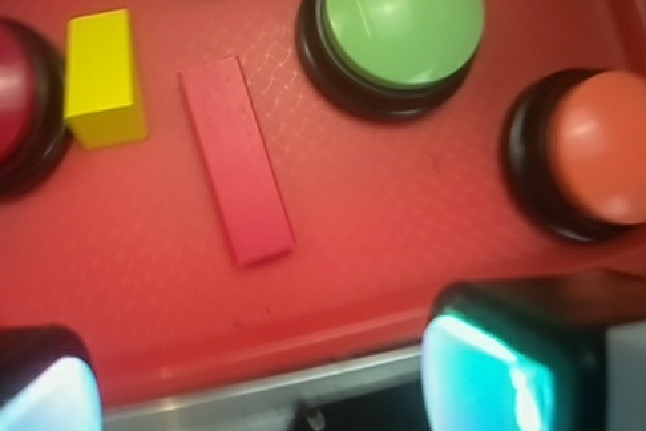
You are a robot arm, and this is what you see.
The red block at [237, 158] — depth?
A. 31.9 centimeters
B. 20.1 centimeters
B.
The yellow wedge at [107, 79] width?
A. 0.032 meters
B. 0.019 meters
A.
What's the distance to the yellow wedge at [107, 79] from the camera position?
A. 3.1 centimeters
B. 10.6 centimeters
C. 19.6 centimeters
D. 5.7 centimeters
C.
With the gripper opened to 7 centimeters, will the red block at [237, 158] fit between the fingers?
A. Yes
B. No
A.
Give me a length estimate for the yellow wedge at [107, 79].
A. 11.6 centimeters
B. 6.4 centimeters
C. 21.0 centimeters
B.
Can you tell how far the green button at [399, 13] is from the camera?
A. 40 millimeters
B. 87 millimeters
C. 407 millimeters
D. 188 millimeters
D.
